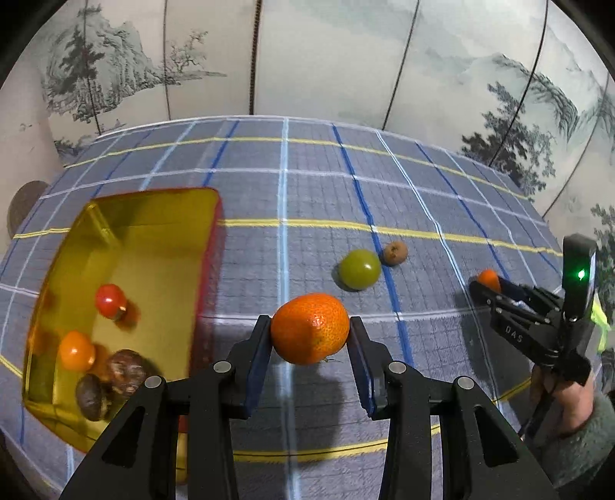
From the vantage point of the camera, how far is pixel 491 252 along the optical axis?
11.07 inches

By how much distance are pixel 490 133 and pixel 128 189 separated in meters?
1.12

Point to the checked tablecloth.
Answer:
[292, 192]

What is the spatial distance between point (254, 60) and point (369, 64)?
1.261 feet

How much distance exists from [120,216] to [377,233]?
303 mm

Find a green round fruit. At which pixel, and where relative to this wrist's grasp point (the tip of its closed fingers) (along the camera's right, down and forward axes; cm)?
[359,269], offset (4.4, -2.7, 6.2)

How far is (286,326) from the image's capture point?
0.10 meters

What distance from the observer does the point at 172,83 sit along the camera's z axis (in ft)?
2.25

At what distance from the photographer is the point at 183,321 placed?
6.83 inches

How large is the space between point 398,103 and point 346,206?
0.71 m

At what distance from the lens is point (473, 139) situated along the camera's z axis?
67.4cm

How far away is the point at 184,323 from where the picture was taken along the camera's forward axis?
17.2 cm

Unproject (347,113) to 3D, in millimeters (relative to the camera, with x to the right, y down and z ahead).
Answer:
(146, -534, 737)

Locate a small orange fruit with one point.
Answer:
(76, 350)

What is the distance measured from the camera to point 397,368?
7.4 centimetres

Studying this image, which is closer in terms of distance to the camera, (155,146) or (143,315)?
(143,315)

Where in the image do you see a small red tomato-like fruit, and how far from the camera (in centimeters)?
(110, 300), 14.5 centimeters

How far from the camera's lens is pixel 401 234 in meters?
0.27

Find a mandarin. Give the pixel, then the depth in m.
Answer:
(310, 334), 0.096 m

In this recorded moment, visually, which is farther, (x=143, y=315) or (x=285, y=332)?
(x=143, y=315)

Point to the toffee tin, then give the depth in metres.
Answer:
[115,239], 0.209 metres

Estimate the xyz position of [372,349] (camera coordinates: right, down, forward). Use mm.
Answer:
(26, 36, 88)

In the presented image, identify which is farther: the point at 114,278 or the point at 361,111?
the point at 361,111
